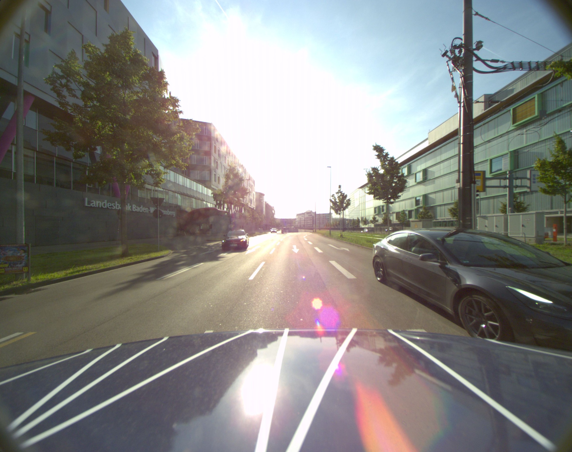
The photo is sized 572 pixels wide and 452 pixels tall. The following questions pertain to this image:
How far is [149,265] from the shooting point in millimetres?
9819

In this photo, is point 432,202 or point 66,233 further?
point 432,202

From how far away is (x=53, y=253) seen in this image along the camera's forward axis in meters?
12.8

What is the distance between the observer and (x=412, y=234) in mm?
10069

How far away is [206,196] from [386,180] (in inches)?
1767

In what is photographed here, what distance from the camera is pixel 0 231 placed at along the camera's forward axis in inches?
537

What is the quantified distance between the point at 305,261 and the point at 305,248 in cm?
507

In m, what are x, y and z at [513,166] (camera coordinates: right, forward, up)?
(38.57, 34.19, 10.51)

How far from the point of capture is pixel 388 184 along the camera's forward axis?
40.9 feet

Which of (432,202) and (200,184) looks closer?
(200,184)

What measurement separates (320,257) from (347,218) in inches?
1810

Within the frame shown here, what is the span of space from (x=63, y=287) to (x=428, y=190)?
68.6 meters

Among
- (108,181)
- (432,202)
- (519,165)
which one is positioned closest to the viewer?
(108,181)

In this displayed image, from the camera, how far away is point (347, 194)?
24.5m

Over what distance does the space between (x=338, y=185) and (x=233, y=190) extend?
14.9 meters

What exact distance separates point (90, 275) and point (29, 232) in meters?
14.6

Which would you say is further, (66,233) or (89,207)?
(89,207)

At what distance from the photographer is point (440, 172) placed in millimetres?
51190

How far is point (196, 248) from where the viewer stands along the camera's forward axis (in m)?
16.7

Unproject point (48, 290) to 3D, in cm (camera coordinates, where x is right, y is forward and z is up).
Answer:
(-709, 596, -186)

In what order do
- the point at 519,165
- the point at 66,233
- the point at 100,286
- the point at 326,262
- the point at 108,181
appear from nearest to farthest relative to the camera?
the point at 100,286 < the point at 326,262 < the point at 108,181 < the point at 66,233 < the point at 519,165

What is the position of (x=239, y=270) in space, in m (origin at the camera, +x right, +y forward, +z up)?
(-1.93, 8.18, -1.69)

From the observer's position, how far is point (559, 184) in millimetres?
12699
